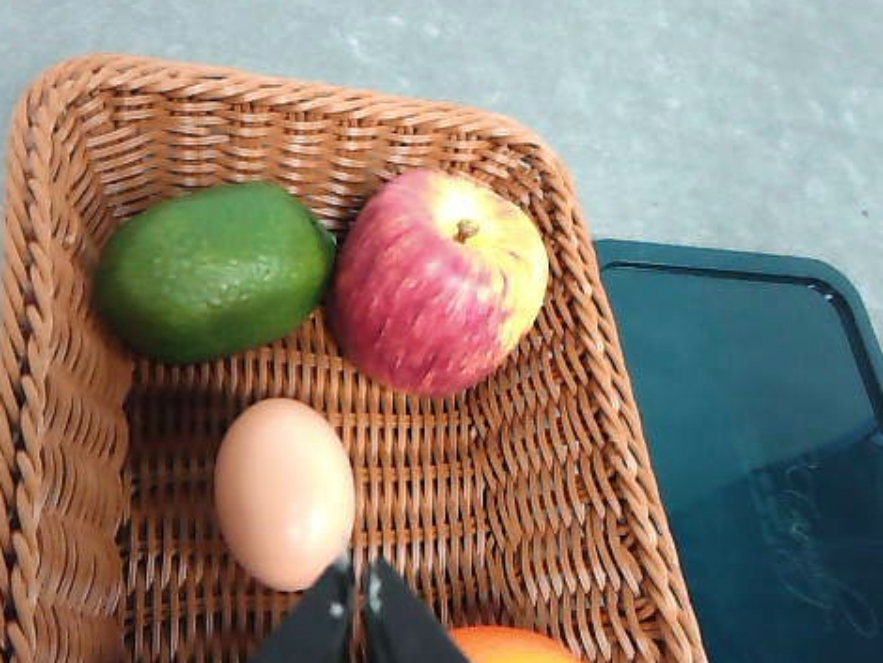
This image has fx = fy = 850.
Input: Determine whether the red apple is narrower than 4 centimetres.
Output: No
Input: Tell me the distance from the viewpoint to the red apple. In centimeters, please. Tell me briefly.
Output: The red apple is at a depth of 26.6 centimetres.
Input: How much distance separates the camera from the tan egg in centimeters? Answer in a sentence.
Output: Measured from the camera, the tan egg is 25.3 centimetres away.
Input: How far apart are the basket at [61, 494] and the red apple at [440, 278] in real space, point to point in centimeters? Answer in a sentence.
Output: The vector from the basket to the red apple has a length of 12.8 centimetres.
